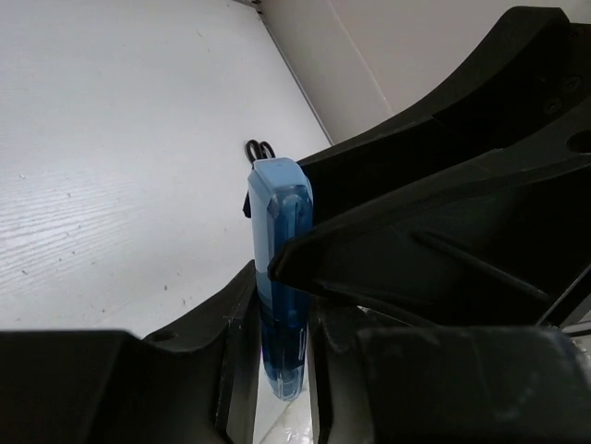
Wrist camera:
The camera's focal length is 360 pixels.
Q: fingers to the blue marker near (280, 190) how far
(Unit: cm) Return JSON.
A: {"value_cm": 7.1}
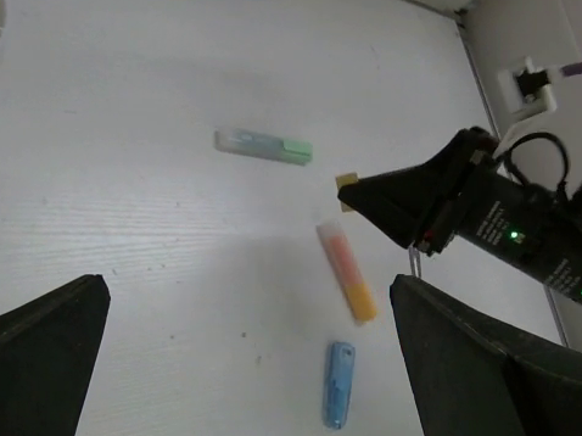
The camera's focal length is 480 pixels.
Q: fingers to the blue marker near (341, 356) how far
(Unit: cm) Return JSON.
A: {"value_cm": 36.2}
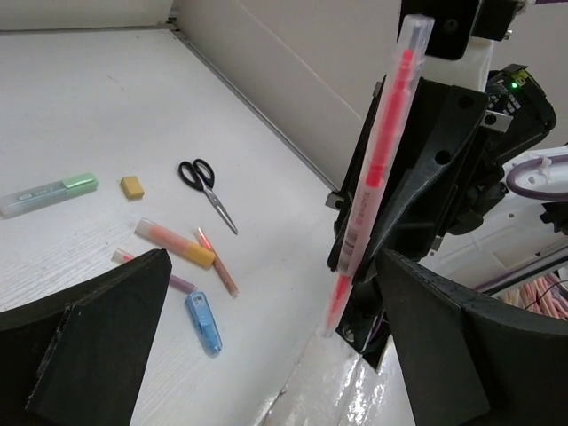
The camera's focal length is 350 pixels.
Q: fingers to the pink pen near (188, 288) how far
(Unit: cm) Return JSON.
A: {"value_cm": 36.3}
